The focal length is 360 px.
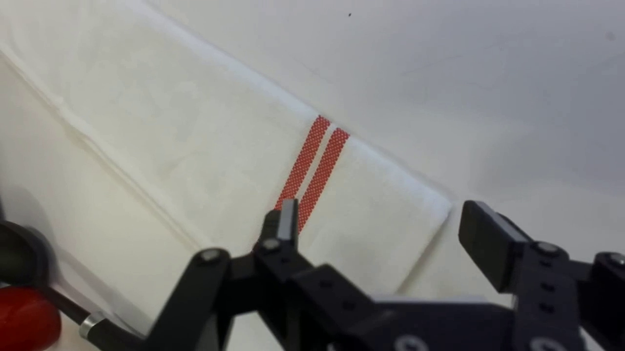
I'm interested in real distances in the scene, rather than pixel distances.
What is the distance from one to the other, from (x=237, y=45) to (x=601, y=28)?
0.645ft

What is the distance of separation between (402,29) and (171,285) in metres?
0.261

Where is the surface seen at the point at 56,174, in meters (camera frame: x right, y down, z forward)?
(-0.267, -0.001, 0.373)

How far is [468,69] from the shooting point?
0.578ft

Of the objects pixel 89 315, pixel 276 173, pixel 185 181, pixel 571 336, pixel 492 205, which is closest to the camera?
pixel 571 336

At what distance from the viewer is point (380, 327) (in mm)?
77

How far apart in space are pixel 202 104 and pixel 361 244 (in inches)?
5.96

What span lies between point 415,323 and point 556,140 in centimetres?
12.5

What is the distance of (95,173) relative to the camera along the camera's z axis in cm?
33.8

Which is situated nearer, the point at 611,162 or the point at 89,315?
the point at 611,162

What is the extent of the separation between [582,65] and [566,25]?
0.019m

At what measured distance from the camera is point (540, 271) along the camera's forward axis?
0.328 ft

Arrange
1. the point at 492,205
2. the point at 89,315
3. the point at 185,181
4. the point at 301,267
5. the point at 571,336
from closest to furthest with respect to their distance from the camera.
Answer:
the point at 571,336 → the point at 301,267 → the point at 492,205 → the point at 185,181 → the point at 89,315

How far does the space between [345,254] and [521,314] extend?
138 millimetres

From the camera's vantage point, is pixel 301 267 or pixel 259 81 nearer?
pixel 301 267

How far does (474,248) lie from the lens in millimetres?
154

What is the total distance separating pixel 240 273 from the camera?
0.113m

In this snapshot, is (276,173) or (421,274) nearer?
(421,274)

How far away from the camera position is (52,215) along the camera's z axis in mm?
386

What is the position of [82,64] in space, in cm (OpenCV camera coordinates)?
(-21.0, -10.2, 32.7)

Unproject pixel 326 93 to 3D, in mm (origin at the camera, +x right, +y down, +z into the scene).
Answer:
(8, -49, 214)

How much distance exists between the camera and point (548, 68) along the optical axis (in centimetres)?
16.1

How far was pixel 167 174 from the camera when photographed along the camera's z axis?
0.934ft
